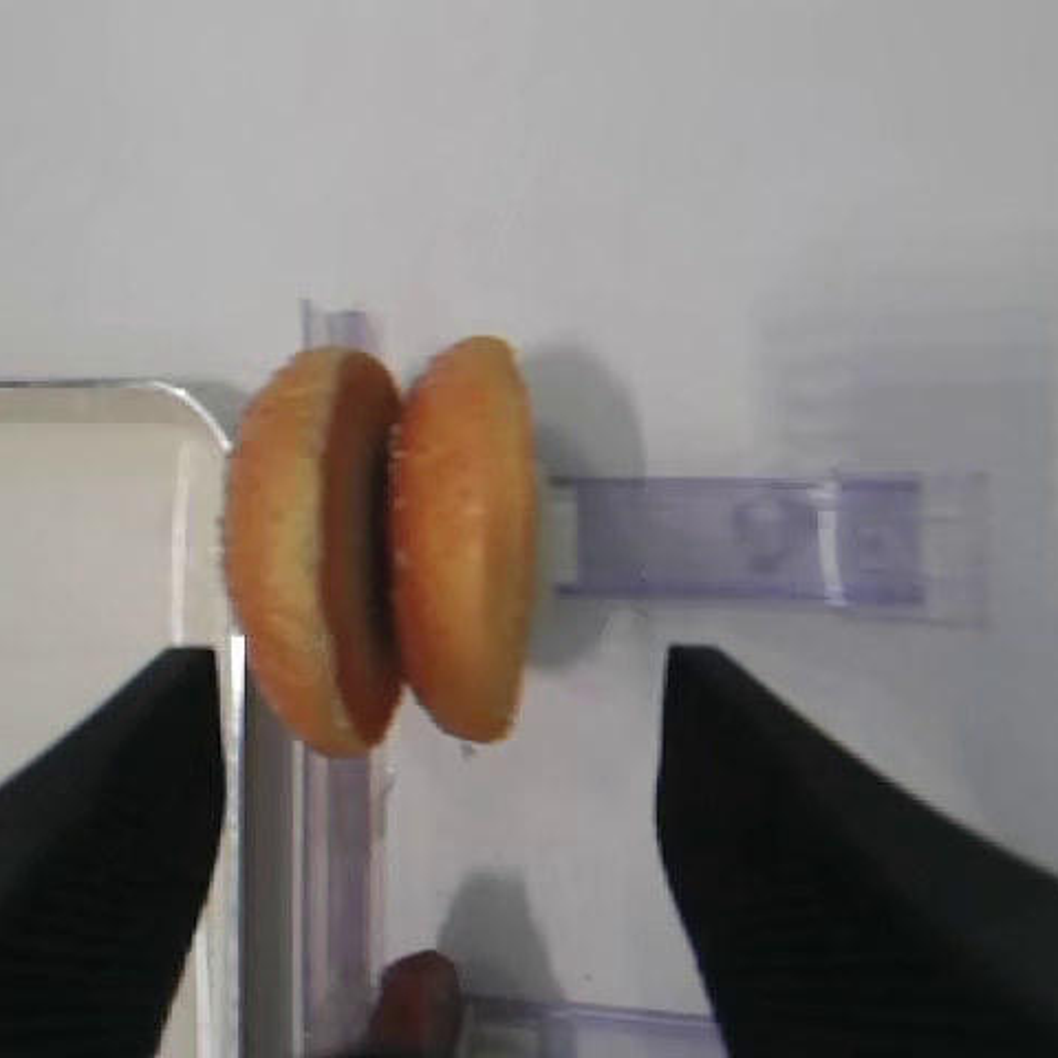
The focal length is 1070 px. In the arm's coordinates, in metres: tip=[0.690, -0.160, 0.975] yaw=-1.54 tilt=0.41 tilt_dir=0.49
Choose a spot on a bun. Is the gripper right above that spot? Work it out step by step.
Bun: pixel (307, 534)
Spot straight below the gripper: (528, 614)
Error right in the image ≈ -0.041 m
Error up in the image ≈ 0.016 m
Image right, in the arm's axes = (cos(yaw), sin(yaw)) = (cos(-1.54), sin(-1.54)) = (0.031, -1.000)
Image up, in the arm's axes = (-sin(yaw), cos(yaw)) = (1.000, 0.031)
Move = error right * image right + error up * image up = -0.041 * (0.031, -1.000) + 0.016 * (1.000, 0.031) = (0.015, 0.041) m
New position = tip + move = (0.690, -0.160) + (0.015, 0.041) = (0.705, -0.119) m
Distance to move = sqrt(0.015^2 + 0.041^2) = 0.044 m
Lined up (within 0.02 m)? 0.044 >= 0.02, so no
